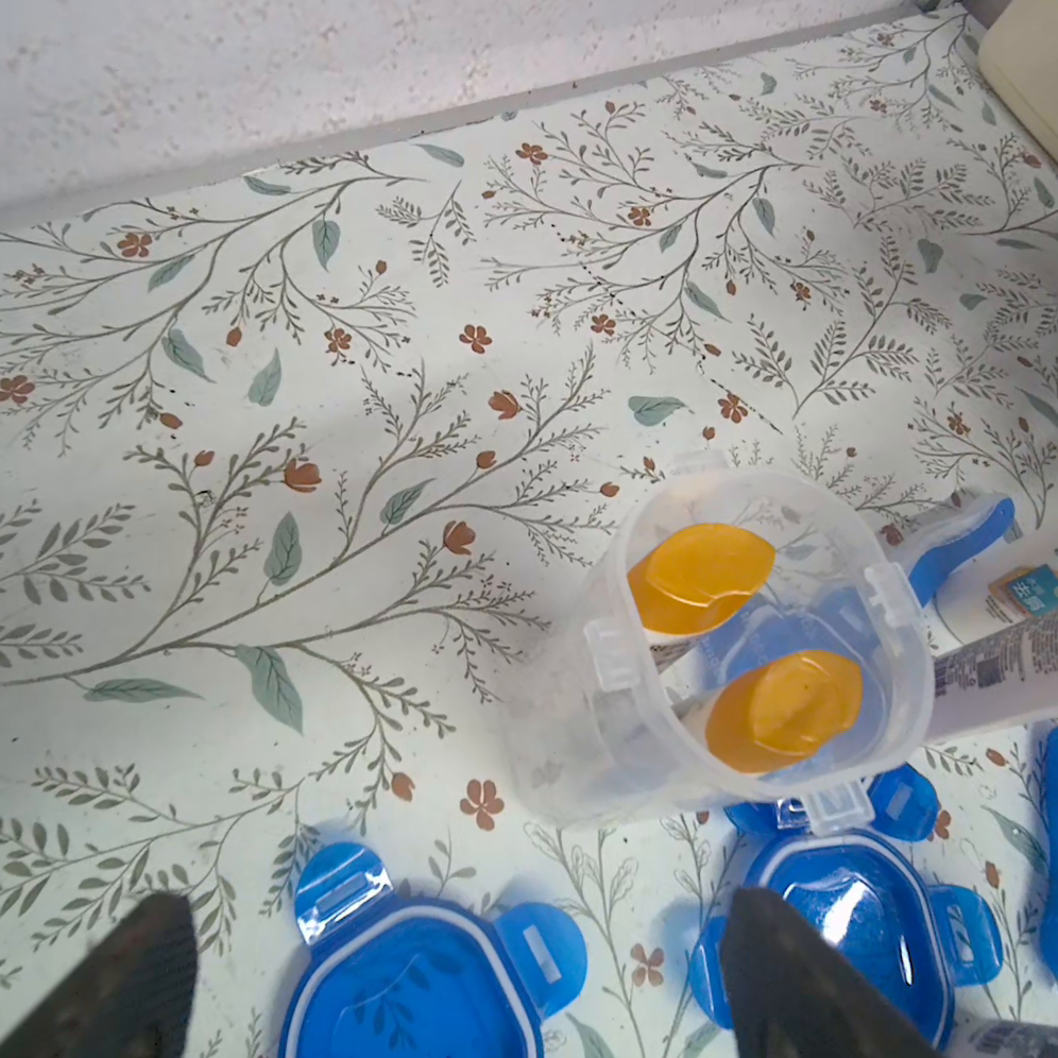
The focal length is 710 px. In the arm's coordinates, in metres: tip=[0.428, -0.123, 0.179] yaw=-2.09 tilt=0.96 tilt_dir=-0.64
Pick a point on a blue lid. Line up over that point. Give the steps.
Blue lid: pixel (425, 997)
Going straight down, the gripper lands at: (394, 926)
Gap right in the image ≈ 0.011 m
Gap up in the image ≈ -0.020 m
Image right, in the arm's axes = (cos(yaw), sin(yaw)) = (cos(-2.09), sin(-2.09)) = (-0.496, -0.868)
Image up, in the arm's axes = (-sin(yaw), cos(yaw)) = (0.868, -0.496)
Move = gap right * image right + gap up * image up = 0.011 * (-0.496, -0.868) + (-0.020) * (0.868, -0.496) = (-0.023, 0.000) m
New position = tip + move = (0.428, -0.123) + (-0.023, 0.000) = (0.405, -0.123) m
Distance to move = sqrt((-0.023)^2 + 0.000^2) = 0.023 m
Lined up to begin with (within 0.02 m)? 0.023 >= 0.02, so no
